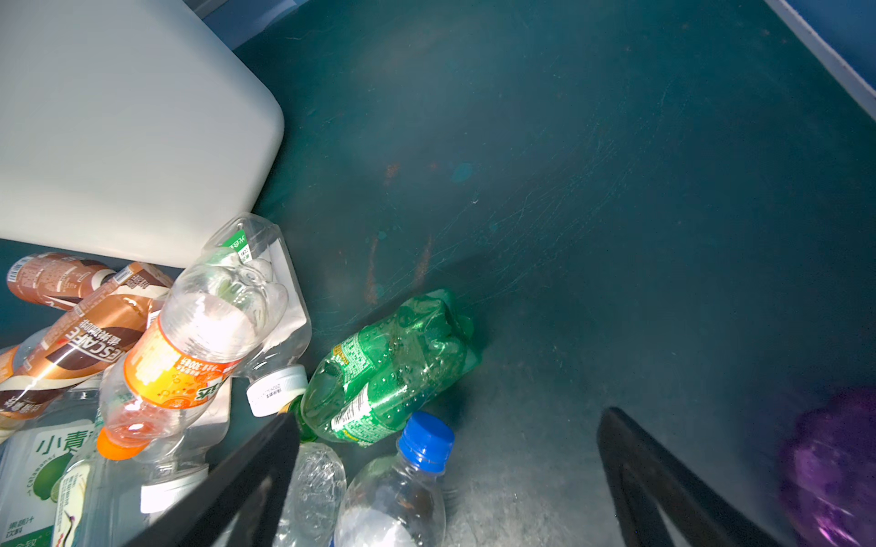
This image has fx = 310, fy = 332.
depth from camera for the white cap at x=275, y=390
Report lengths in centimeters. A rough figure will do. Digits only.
22

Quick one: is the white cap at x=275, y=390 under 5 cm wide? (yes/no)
yes

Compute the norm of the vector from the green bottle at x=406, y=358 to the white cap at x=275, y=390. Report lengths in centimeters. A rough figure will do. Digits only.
11

